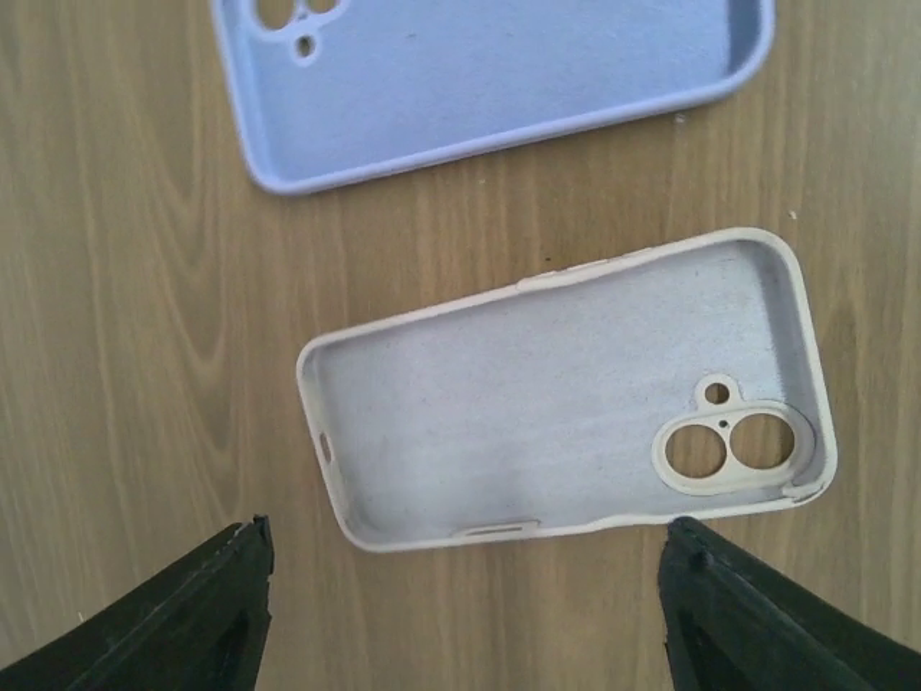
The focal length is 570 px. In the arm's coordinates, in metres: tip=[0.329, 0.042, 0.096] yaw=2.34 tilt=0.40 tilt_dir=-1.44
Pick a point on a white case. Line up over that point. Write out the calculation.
White case: at (507, 413)
Spot straight below the gripper: (549, 408)
Error right in the picture ≈ -0.013 m
Error up in the picture ≈ -0.002 m
Picture right, in the arm's axes = (cos(yaw), sin(yaw)) = (cos(2.34), sin(2.34)) = (-0.696, 0.718)
Picture up, in the arm's axes = (-sin(yaw), cos(yaw)) = (-0.718, -0.696)
Move = error right * picture right + error up * picture up = -0.013 * (-0.696, 0.718) + (-0.002) * (-0.718, -0.696) = (0.010, -0.008) m
Target = tip + move = (0.329, 0.042) + (0.010, -0.008) = (0.339, 0.034) m
Distance to move = sqrt(0.010^2 + (-0.008)^2) = 0.013 m
Lined up before the move (within 0.02 m)? 0.013 < 0.02, so yes
